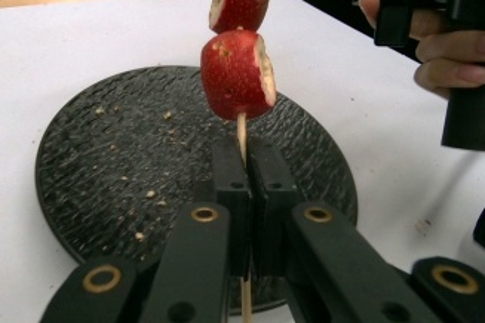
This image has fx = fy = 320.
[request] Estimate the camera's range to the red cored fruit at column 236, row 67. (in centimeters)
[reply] about 9 cm
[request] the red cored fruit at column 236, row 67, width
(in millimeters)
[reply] about 21 mm
